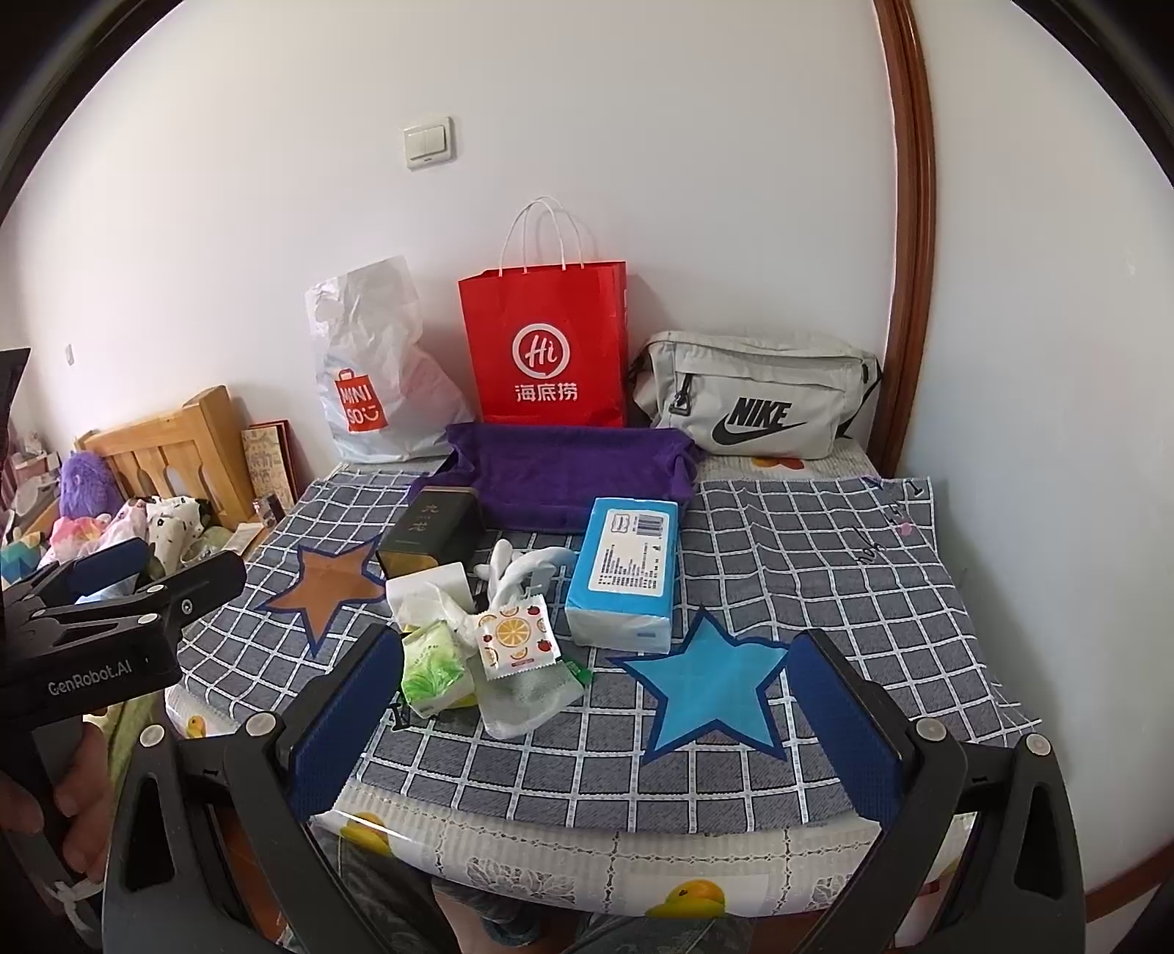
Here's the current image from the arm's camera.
1. Is the blue tissue pack at pixel 625,571 wider than what fits between fingers that open to 6.9 cm?
yes
2. I need the blue star at pixel 711,684 at the brown star at pixel 332,581. Do I move it left or right in the picture?
left
3. Direction check: does moving the brown star at pixel 332,581 to the blue tissue pack at pixel 625,571 mean going left or right in the image?
right
